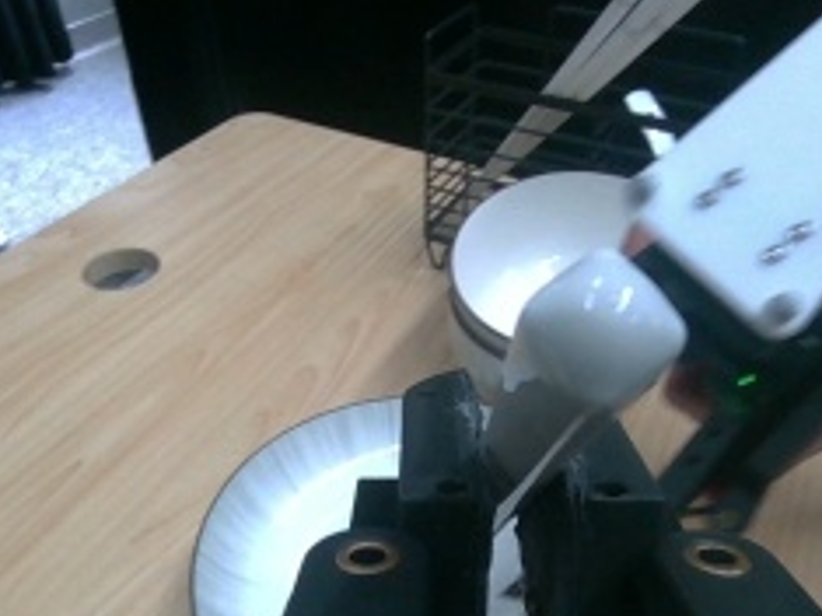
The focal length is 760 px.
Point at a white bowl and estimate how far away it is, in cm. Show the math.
Position in the image: (557, 215)
Opposite edges: (453, 345), (589, 171)
Size in pixels = √((589 − 453)² + (345 − 171)²) = 221 px
Physical size ≈ 11.5 cm
Depth = focal length × physical size / size in pixels = 760 × 11.5 / 221 = 39.5 cm
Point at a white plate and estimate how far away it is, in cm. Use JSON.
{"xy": [285, 502], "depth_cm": 33.6}
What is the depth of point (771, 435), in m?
0.23
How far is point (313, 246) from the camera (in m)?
0.53
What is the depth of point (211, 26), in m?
1.42
